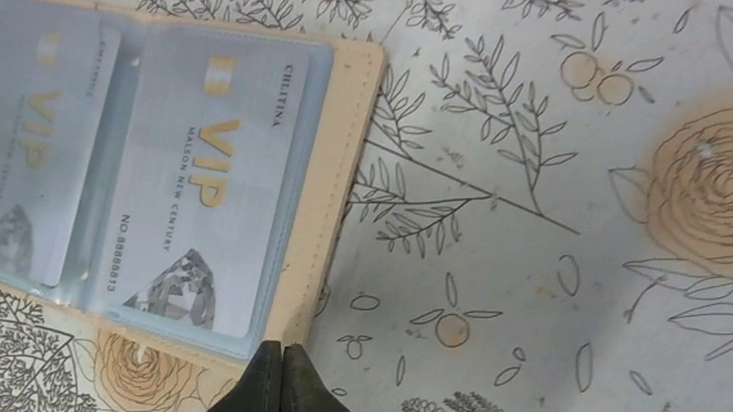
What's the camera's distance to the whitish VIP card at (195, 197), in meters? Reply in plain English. Looking through the camera, the whitish VIP card at (195, 197) is about 0.171 meters away.
